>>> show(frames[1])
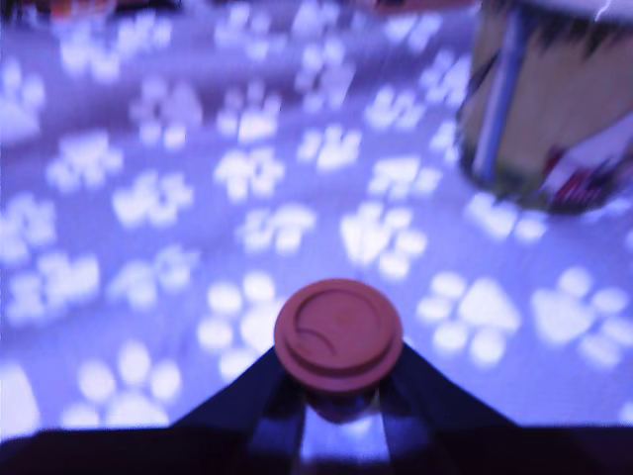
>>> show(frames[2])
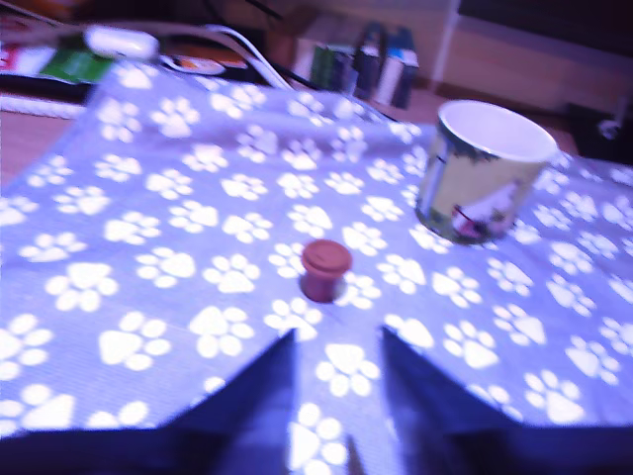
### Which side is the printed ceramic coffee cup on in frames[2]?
right

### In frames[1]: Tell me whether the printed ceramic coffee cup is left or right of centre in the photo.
right

